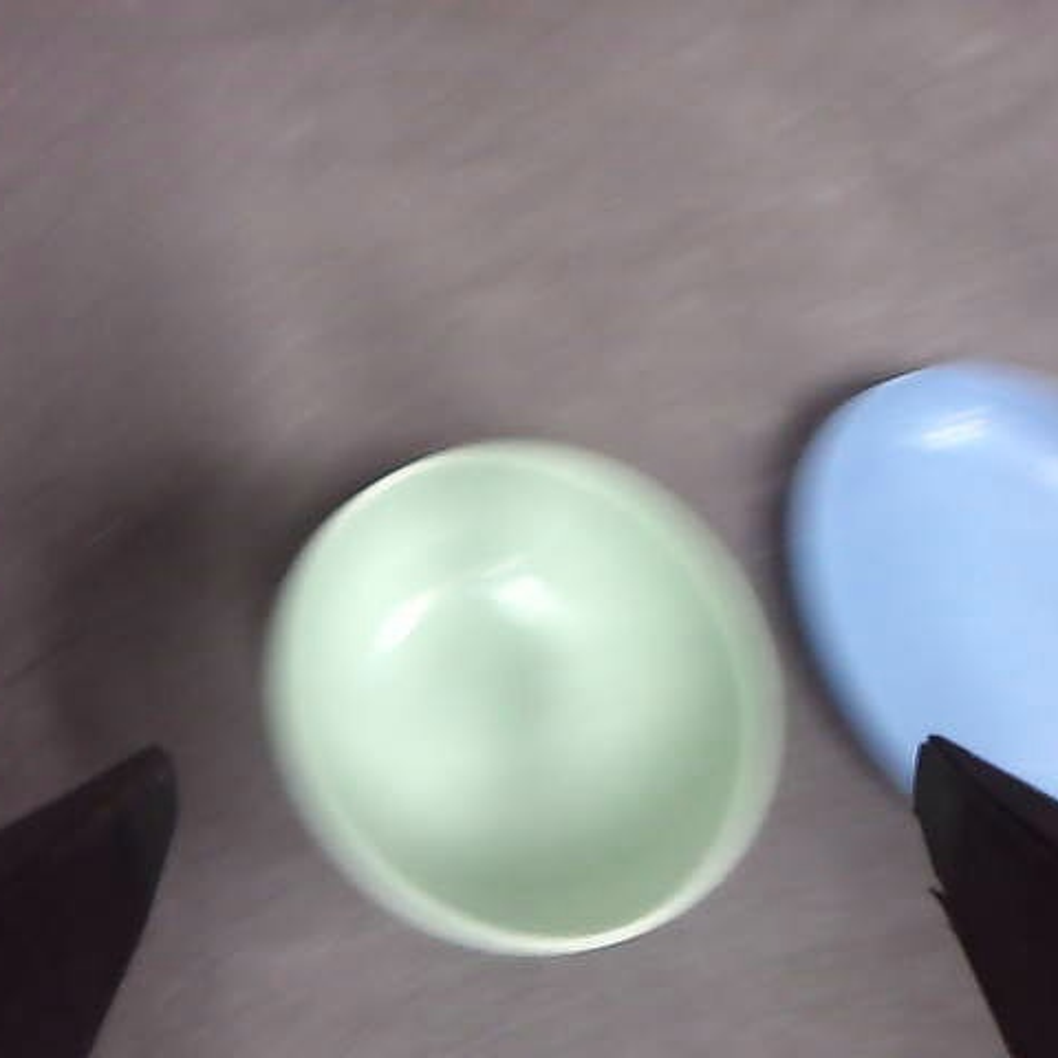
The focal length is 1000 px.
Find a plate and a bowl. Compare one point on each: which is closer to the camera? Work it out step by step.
Plate: at (1019, 598), depth ~ 40.0 cm
Bowl: at (527, 695), depth ~ 32.0 cm
Compare the depths: 32.0 < 40.0
Closer: bowl
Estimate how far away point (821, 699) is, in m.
0.357
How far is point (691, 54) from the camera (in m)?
0.473
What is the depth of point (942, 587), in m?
0.389
